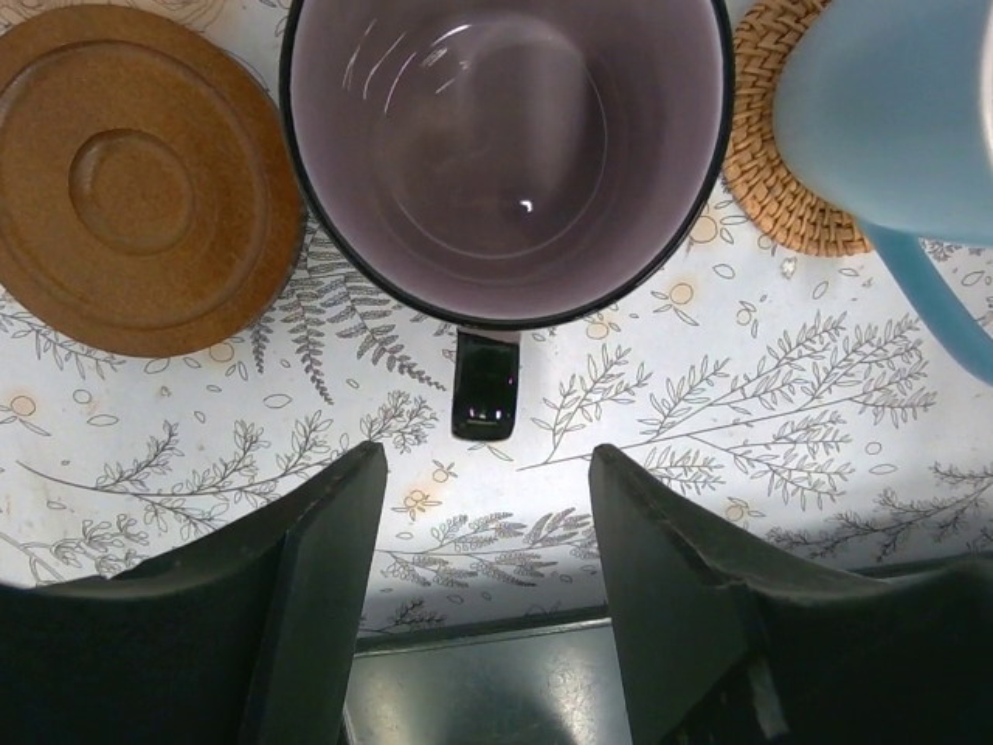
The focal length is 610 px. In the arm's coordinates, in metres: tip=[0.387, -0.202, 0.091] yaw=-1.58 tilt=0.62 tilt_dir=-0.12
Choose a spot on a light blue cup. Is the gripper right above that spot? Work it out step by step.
Light blue cup: at (885, 93)
Spot straight below the gripper: (472, 373)
Offset right in the image ≈ 0.091 m
Offset up in the image ≈ 0.085 m
Image right, in the arm's axes = (cos(yaw), sin(yaw)) = (cos(-1.58), sin(-1.58)) = (-0.009, -1.000)
Image up, in the arm's axes = (-sin(yaw), cos(yaw)) = (1.000, -0.009)
Move = offset right · image right + offset up · image up = 0.091 · (-0.009, -1.000) + 0.085 · (1.000, -0.009) = (0.084, -0.092) m
Target = tip + move = (0.387, -0.202) + (0.084, -0.092) = (0.471, -0.294) m
Length of the move = √(0.084² + (-0.092)²) = 0.125 m
Lined up (within 0.02 m)? 0.125 ≥ 0.02, so no
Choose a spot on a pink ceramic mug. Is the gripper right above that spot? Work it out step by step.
Pink ceramic mug: at (508, 159)
Spot straight below the gripper: (472, 373)
Offset right in the image ≈ 0.012 m
Offset up in the image ≈ 0.076 m
Image right, in the arm's axes = (cos(yaw), sin(yaw)) = (cos(-1.58), sin(-1.58)) = (-0.009, -1.000)
Image up, in the arm's axes = (-sin(yaw), cos(yaw)) = (1.000, -0.009)
Move = offset right · image right + offset up · image up = 0.012 · (-0.009, -1.000) + 0.076 · (1.000, -0.009) = (0.076, -0.013) m
Target = tip + move = (0.387, -0.202) + (0.076, -0.013) = (0.463, -0.215) m
Length of the move = √(0.076² + (-0.013)²) = 0.077 m
Lined up (within 0.02 m)? 0.077 ≥ 0.02, so no
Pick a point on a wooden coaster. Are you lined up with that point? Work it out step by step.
Wooden coaster: at (149, 197)
Spot straight below the gripper: (472, 373)
Offset right in the image ≈ -0.108 m
Offset up in the image ≈ 0.064 m
Image right, in the arm's axes = (cos(yaw), sin(yaw)) = (cos(-1.58), sin(-1.58)) = (-0.009, -1.000)
Image up, in the arm's axes = (-sin(yaw), cos(yaw)) = (1.000, -0.009)
Move = offset right · image right + offset up · image up = -0.108 · (-0.009, -1.000) + 0.064 · (1.000, -0.009) = (0.065, 0.107) m
Target = tip + move = (0.387, -0.202) + (0.065, 0.107) = (0.452, -0.095) m
Length of the move = √(0.065² + 0.107²) = 0.125 m
Lined up (within 0.02 m)? 0.125 ≥ 0.02, so no
